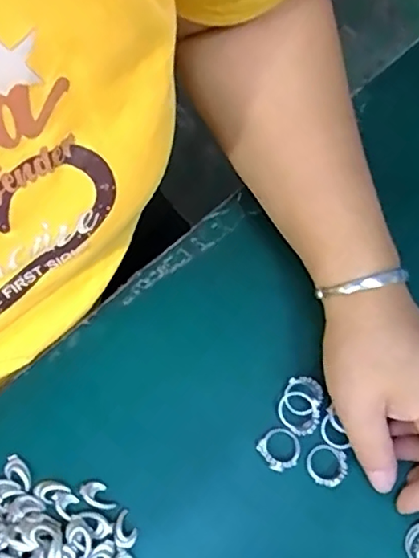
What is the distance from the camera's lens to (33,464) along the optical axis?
1.047 feet

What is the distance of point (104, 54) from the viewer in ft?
0.684

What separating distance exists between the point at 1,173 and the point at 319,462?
0.227 m

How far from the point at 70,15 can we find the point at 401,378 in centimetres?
21.6

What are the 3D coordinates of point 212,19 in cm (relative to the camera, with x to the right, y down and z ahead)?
(0.1, -12.8, 29.4)

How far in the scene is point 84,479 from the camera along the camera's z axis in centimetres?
31.7

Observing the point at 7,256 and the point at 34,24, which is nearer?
the point at 34,24

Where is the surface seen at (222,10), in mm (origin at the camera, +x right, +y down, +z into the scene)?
(6, -129, 286)

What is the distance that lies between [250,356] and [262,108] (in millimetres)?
141

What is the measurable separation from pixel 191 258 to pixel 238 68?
0.385ft

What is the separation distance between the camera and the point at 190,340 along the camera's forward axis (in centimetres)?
35.2

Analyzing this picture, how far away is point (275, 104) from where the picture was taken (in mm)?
312

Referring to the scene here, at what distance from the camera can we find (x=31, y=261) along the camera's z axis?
0.255 meters

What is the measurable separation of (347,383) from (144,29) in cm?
19.5

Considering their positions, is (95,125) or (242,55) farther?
(242,55)

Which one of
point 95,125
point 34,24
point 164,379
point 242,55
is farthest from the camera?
point 164,379

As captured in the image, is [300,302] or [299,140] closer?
[299,140]

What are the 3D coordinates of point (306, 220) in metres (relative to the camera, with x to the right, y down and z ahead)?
(0.053, -0.032, 0.322)

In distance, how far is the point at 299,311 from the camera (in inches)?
13.87

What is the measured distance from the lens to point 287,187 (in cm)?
32.5

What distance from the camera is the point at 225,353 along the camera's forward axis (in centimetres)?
35.0

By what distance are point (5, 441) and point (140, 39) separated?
227 mm

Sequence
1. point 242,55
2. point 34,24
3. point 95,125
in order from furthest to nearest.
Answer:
point 242,55
point 95,125
point 34,24
